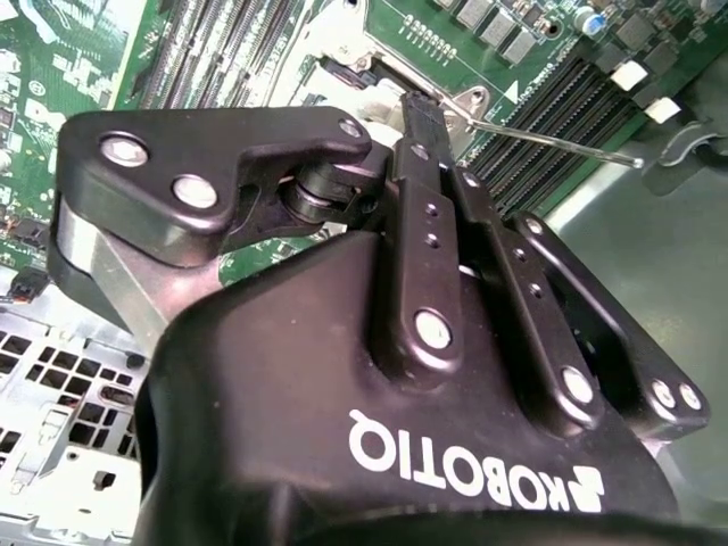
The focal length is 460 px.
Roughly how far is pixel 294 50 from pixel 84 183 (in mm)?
113

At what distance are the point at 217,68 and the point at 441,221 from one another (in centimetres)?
11.4

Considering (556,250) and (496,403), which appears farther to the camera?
(556,250)

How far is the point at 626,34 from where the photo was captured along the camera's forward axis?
0.491 ft

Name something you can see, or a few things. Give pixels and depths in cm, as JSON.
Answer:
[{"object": "thin metal lever rod", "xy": [557, 143], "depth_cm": 17.7}]

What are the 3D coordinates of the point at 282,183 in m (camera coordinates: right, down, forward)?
(-0.018, -0.020, 0.104)

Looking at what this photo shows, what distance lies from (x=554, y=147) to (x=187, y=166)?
6.01 inches

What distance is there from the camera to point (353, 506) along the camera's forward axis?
47 mm

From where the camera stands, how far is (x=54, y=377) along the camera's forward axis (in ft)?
0.85

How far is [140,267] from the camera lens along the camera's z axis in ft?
0.23

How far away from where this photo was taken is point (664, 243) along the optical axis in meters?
0.15

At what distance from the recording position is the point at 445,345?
0.205 ft

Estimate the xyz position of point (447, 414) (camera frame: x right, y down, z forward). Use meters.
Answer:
(0.011, 0.019, 0.062)

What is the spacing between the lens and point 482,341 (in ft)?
0.25

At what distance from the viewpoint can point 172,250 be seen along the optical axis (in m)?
0.07

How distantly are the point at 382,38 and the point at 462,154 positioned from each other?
0.179 feet

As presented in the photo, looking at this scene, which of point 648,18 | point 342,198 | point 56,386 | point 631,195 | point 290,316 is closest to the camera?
point 290,316

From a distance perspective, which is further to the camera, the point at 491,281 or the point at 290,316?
the point at 491,281
